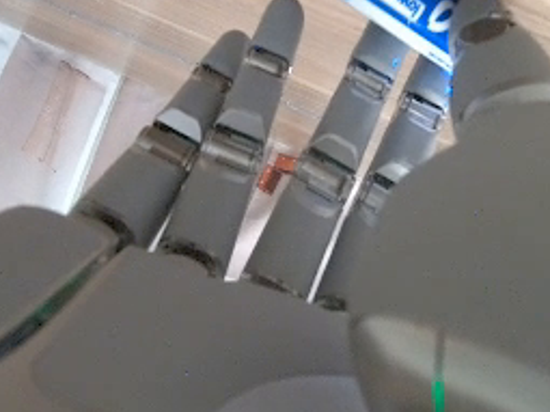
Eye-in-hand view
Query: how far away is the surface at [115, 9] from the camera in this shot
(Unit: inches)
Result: Approximately 12.7 inches.
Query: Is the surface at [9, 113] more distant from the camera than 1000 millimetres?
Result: no
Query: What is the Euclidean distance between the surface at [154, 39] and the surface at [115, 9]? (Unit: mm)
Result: Straight line: 44 millimetres.
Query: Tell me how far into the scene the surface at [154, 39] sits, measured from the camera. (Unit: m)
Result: Around 0.361 metres.
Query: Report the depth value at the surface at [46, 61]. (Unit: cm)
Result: Roughly 67.1 centimetres.
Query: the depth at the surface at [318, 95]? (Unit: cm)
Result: 31.6 centimetres from the camera.
